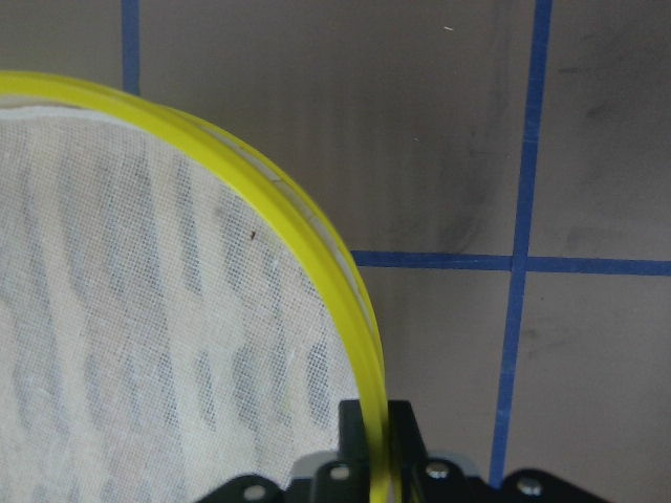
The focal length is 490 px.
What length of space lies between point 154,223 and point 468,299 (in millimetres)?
209

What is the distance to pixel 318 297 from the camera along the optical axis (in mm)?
163

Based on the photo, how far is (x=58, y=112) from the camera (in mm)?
157

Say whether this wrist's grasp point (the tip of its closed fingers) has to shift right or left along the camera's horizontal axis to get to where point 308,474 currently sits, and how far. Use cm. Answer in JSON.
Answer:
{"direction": "left", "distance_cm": 1.9}

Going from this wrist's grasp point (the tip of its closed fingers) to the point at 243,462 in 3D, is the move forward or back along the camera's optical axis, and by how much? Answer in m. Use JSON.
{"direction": "forward", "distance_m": 0.022}

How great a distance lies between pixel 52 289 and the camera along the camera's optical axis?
185 mm

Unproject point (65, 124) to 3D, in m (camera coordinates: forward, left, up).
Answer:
(0.160, 0.090, 0.043)

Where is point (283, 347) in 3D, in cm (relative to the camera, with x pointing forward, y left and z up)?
(17.3, 1.9, -3.3)

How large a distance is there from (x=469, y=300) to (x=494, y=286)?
18 mm

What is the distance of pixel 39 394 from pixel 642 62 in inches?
14.13

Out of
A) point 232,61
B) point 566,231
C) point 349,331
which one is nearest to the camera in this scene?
point 349,331

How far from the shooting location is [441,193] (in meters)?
0.301

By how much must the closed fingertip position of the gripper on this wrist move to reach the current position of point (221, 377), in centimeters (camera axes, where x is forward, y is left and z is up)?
(2.3, 5.6, 1.1)

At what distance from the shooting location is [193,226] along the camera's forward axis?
0.172m

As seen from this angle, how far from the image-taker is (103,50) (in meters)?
0.282

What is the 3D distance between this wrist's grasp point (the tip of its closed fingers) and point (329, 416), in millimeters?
16

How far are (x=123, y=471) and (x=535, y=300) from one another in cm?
25.2

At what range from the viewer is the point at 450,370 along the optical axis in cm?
32.3

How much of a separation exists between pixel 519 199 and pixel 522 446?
170mm

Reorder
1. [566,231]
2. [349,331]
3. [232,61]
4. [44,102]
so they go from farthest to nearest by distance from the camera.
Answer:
[566,231] → [232,61] → [44,102] → [349,331]

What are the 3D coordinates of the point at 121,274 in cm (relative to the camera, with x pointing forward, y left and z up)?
(18.2, 8.1, -0.8)

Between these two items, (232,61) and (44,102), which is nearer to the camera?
(44,102)

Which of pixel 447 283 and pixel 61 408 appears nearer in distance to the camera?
pixel 61 408

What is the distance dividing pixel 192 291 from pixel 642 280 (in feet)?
0.935

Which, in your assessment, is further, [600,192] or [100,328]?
[600,192]

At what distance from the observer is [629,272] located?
313mm

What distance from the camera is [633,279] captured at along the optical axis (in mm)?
314
